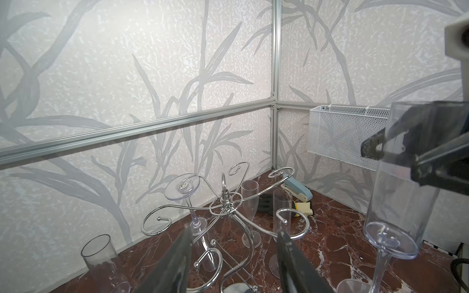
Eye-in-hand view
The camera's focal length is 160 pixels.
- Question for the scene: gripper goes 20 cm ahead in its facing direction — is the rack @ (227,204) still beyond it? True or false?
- false
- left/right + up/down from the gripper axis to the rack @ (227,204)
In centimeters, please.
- left: 0.8 cm, down: 10.7 cm
